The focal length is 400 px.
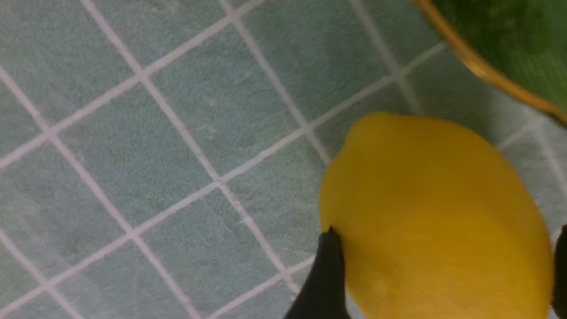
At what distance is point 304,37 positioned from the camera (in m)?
0.16

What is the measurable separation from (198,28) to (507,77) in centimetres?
12.0

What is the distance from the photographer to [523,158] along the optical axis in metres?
0.18

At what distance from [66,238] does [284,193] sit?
0.09 metres

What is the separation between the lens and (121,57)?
155 mm

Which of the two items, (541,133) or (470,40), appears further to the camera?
(541,133)

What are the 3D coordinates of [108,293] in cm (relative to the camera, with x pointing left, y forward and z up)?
(7.7, 17.0, -5.3)

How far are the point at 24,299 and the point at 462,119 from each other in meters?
0.20

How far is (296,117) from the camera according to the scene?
16.7cm

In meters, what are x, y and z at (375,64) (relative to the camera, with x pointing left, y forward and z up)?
(-0.035, 0.167, 0.043)

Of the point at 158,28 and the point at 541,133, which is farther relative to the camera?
the point at 541,133

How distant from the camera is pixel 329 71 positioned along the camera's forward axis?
0.17 m

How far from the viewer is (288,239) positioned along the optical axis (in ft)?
0.57

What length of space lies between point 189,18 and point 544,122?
160 millimetres

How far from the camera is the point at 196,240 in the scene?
170 mm

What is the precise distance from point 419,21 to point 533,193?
0.10 m

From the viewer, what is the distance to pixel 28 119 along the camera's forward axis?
0.15 meters

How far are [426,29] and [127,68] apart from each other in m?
0.12

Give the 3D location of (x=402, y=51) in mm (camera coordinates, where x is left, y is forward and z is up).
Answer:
(-46, 168, 48)

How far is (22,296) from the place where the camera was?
6.51 inches
